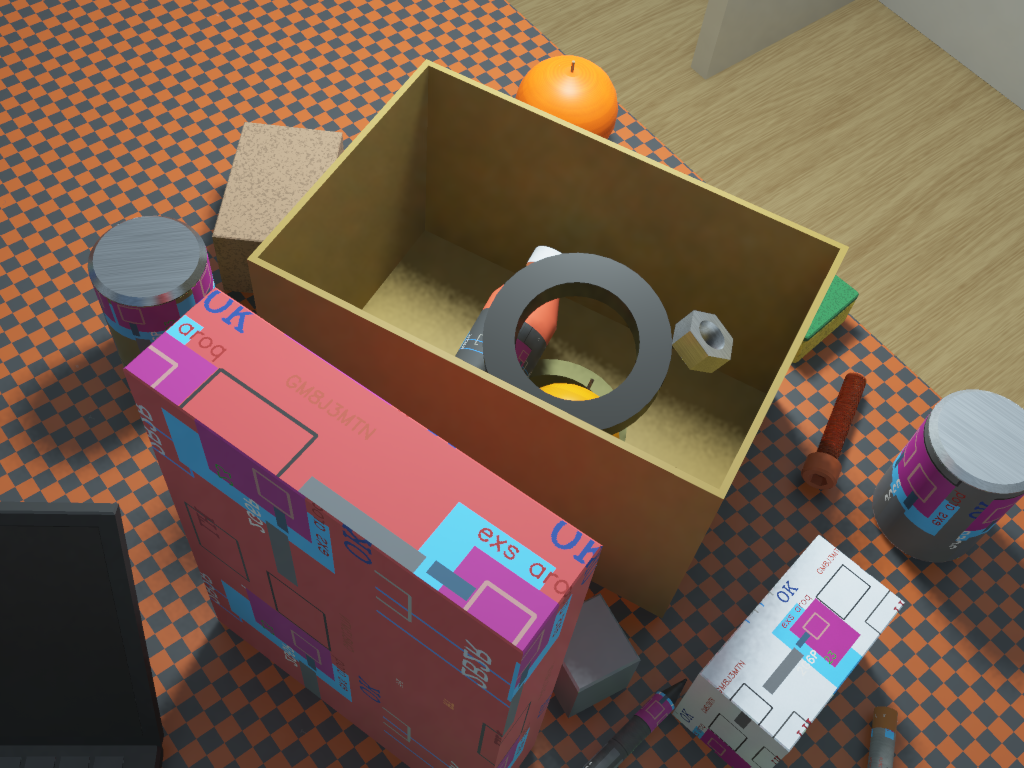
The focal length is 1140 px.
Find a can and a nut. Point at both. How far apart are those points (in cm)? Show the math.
Can: at (953, 477), depth ≈ 69.0 cm
Nut: at (702, 342), depth ≈ 67.7 cm
Gap across the image ≈ 17.4 cm
Depth gap = 69.0 - 67.7 = 1.3 cm
Straight-line distance = √(gap across the image² + depth gap²) = √(17.4² + 1.3²) = 17.4 cm
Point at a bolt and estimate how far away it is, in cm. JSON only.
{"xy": [834, 435], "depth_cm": 80.0}
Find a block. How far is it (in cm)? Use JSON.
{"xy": [594, 659], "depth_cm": 66.3}
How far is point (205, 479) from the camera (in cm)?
51.2
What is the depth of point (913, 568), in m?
0.770
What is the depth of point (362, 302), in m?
0.841
